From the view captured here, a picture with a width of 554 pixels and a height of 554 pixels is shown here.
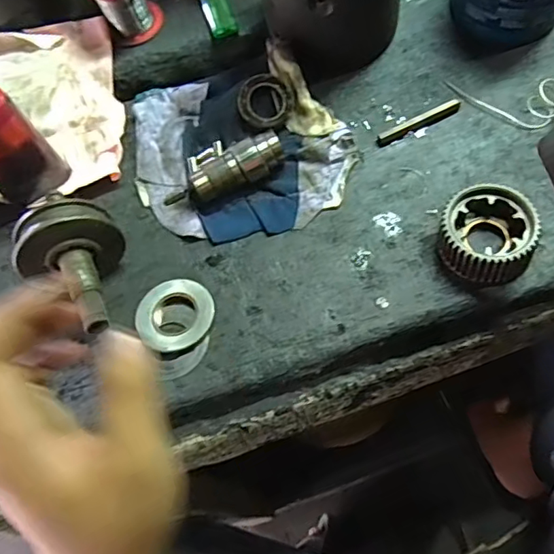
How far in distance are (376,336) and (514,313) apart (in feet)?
0.326

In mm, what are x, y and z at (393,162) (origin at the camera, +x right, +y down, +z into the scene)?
(90, -88, 386)

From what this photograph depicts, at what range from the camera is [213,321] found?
0.360 meters

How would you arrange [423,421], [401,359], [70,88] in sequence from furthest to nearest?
1. [423,421]
2. [70,88]
3. [401,359]

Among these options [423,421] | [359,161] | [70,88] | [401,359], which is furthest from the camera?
[423,421]

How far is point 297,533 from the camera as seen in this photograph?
3.427 feet

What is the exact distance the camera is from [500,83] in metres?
0.395

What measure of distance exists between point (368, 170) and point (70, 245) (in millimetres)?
211

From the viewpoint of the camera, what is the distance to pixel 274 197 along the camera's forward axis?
383 mm

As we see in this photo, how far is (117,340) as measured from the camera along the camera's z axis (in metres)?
0.231

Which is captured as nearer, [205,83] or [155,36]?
[205,83]

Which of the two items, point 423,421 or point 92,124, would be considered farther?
point 423,421

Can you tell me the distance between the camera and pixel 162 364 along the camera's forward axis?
0.351 metres

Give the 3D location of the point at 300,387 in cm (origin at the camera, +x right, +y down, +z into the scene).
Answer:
(1.7, 7.2, 34.9)

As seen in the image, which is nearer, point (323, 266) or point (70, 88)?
point (323, 266)

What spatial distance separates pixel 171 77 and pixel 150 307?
0.221 m

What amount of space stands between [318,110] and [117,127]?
0.523ft

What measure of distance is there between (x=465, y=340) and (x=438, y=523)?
808 mm

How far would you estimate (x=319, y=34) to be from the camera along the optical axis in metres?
0.374

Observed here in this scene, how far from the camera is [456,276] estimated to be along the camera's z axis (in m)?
0.337

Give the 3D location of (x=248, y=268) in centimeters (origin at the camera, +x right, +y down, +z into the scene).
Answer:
(-1.8, -0.6, 37.3)

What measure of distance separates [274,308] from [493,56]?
27.6cm

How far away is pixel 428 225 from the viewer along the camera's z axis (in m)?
0.360
